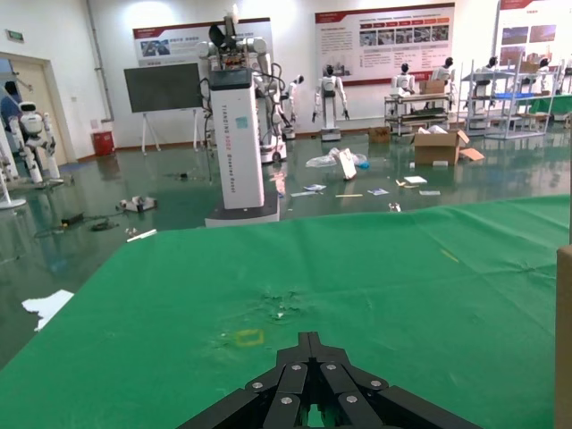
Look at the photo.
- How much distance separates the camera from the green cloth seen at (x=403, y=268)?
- 0.58 meters
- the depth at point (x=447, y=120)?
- 5.56 meters
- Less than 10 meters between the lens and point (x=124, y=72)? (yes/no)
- Yes
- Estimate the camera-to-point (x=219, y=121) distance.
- 2.23 meters
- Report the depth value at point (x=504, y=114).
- 5.30 meters
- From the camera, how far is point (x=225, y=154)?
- 2.30 meters
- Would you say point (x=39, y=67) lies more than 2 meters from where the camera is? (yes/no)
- Yes
